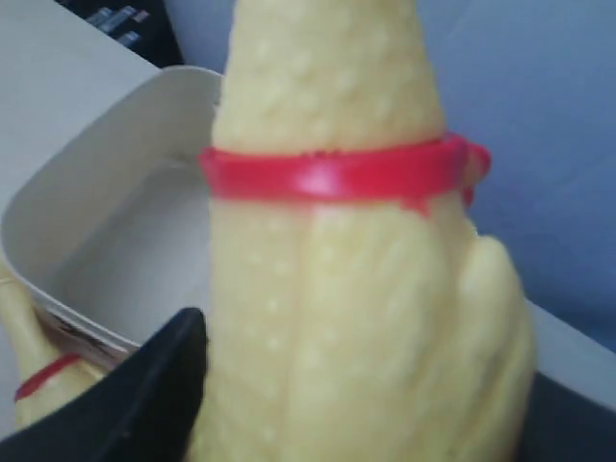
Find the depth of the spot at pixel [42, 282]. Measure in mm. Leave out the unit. 426
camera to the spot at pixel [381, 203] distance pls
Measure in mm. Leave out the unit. 67
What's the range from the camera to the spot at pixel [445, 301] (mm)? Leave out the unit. 67
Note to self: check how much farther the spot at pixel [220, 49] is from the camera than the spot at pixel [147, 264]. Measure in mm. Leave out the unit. 296
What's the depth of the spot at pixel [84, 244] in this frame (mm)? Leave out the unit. 462
